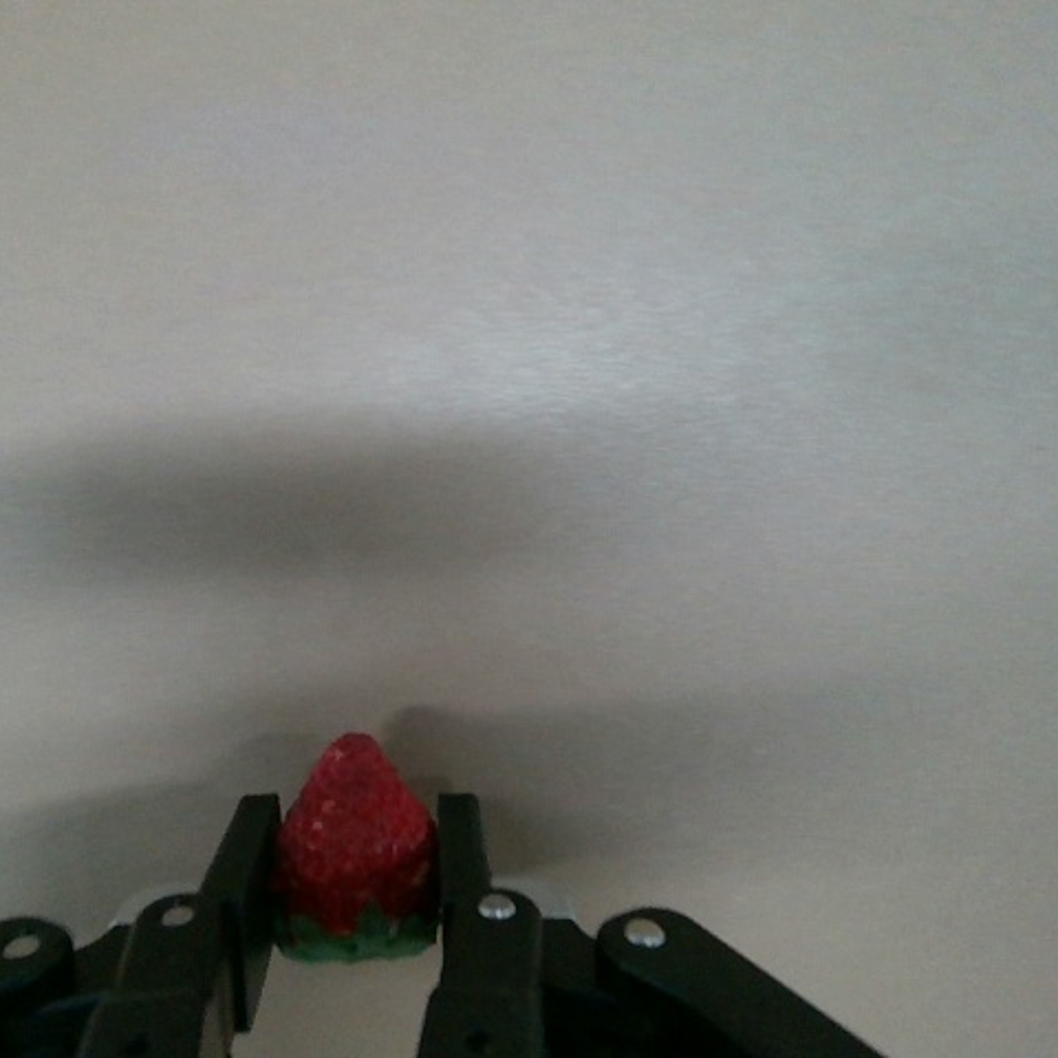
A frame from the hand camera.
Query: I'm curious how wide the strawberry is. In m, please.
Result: 0.026 meters
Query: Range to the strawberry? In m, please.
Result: 0.135 meters
